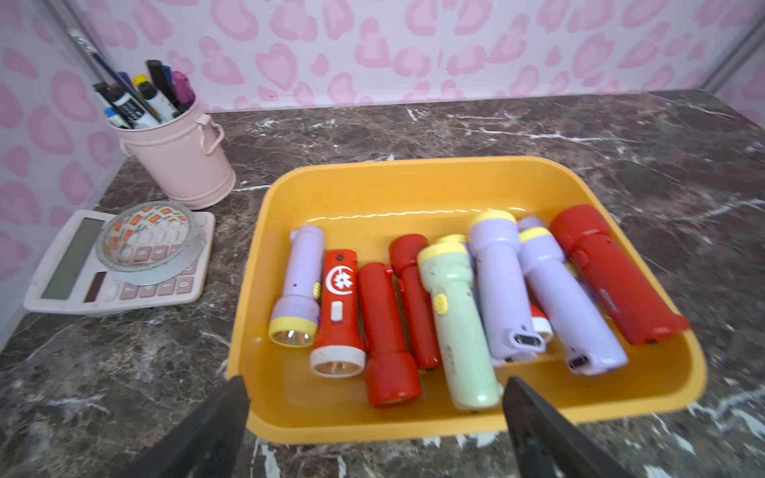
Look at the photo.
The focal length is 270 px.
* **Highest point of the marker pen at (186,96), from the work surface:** 13.7 cm
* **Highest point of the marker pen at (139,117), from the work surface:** 14.2 cm
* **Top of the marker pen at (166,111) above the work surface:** 14.4 cm
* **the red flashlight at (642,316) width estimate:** 4.2 cm
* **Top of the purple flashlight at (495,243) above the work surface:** 8.3 cm
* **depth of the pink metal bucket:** 31.4 cm
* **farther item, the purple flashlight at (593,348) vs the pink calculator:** The pink calculator
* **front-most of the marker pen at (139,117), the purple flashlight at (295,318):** The purple flashlight
